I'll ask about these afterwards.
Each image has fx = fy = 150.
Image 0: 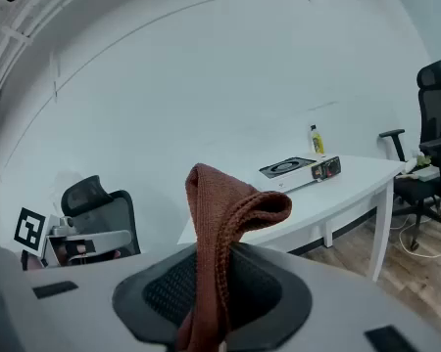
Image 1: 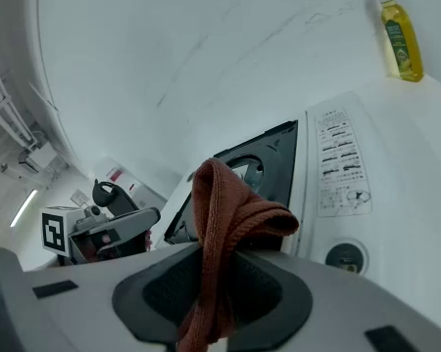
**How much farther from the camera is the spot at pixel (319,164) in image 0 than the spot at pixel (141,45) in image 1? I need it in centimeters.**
17.8 cm

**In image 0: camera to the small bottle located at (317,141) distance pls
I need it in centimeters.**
86.3 cm

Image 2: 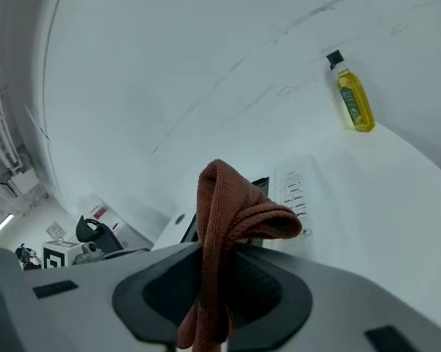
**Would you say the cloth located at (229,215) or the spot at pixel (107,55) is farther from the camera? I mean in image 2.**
the spot at pixel (107,55)

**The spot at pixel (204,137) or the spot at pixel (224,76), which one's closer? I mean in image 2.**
the spot at pixel (224,76)

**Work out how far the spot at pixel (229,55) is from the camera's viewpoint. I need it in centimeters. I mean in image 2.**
33.2 cm

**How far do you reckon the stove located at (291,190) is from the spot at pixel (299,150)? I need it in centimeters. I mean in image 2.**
27.5 cm

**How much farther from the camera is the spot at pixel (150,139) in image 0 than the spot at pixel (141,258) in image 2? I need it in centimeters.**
86.1 cm

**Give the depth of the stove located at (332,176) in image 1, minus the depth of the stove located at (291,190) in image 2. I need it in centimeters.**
-11.0 cm

